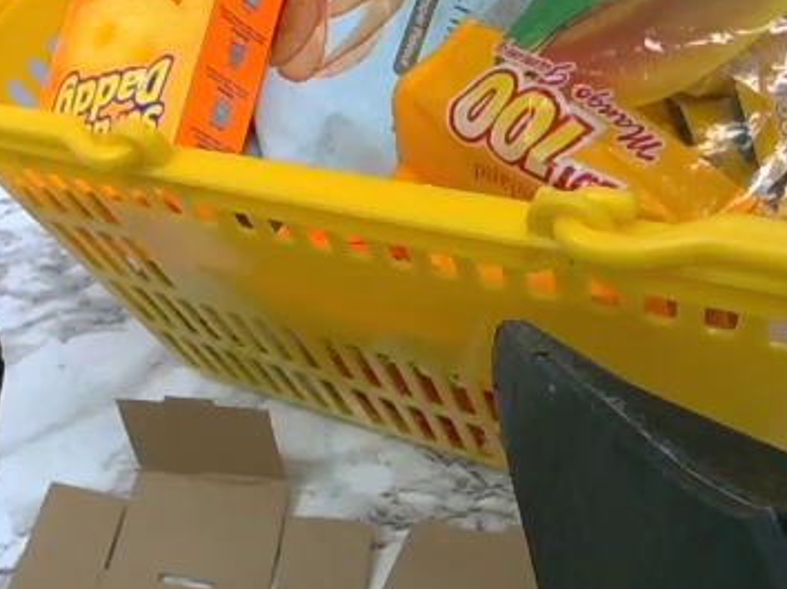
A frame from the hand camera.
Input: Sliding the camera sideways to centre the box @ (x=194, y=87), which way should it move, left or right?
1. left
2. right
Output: 1.
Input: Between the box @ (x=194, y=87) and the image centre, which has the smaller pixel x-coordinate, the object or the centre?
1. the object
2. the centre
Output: 1.
